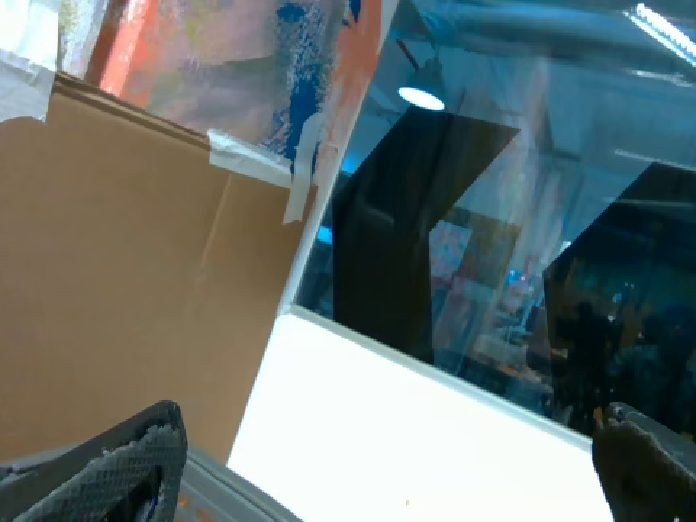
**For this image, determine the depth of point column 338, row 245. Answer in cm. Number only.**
89.6

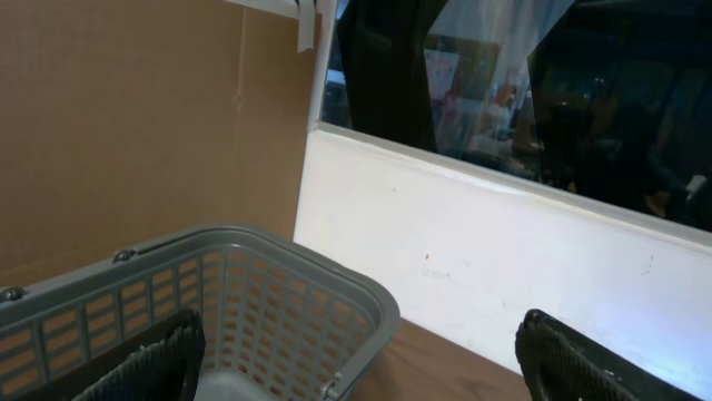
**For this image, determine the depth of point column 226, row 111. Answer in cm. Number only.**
62.3

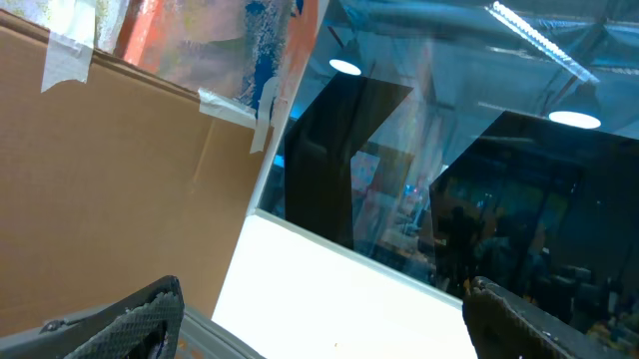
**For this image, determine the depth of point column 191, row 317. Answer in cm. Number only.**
48.9

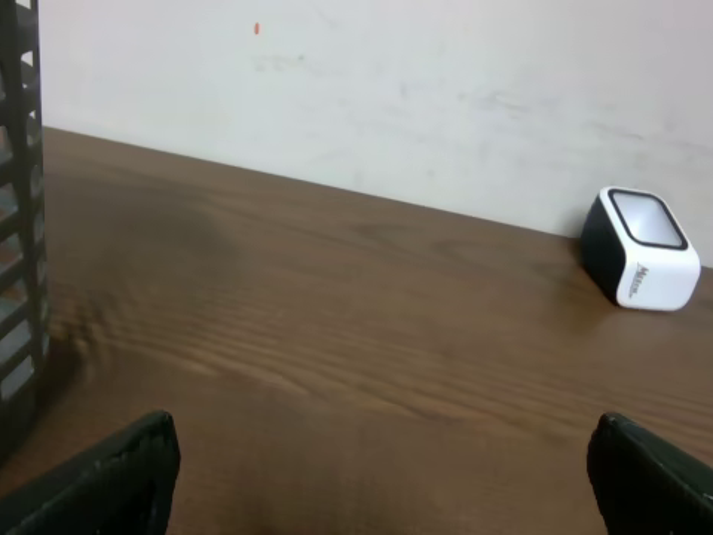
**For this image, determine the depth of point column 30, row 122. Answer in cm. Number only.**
19.6

